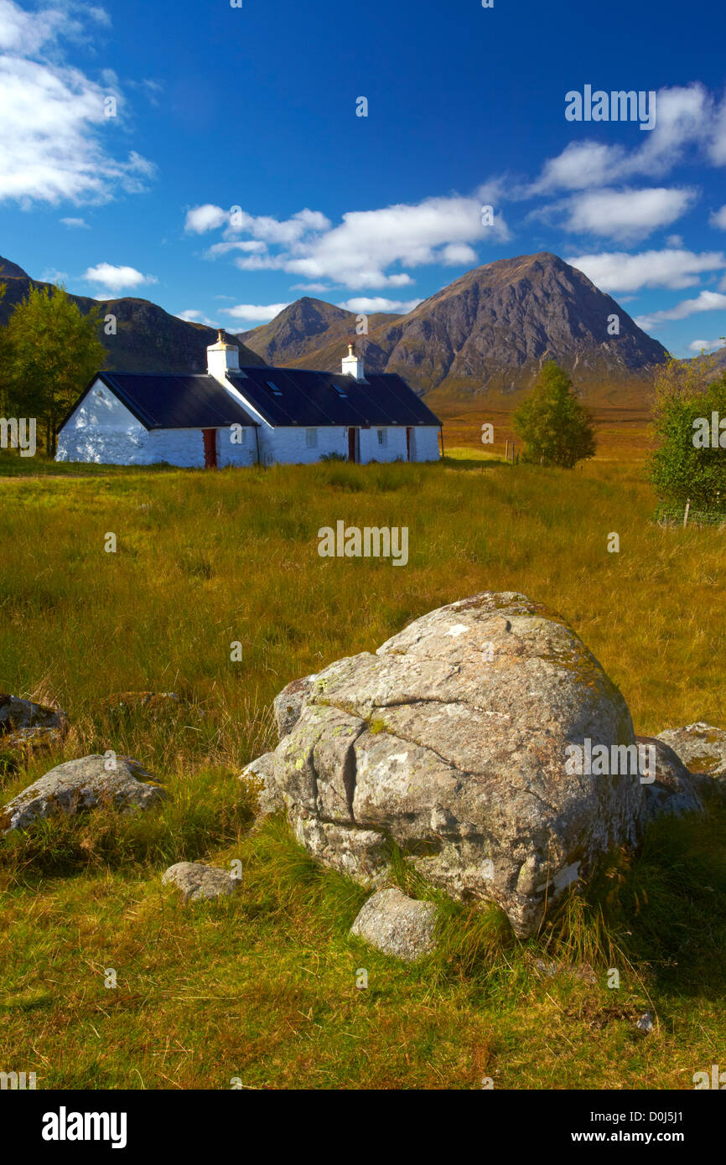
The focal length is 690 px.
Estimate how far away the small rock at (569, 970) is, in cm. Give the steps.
Endpoints: (533, 966), (595, 975)
Real size ≈ 27.8 cm
Size in the image = √((595 − 533)² + (975 − 966)²) = 63 px
Depth = focal length × real size ÷ size in the image = 690 × 27.8 ÷ 63 = 304.5 cm
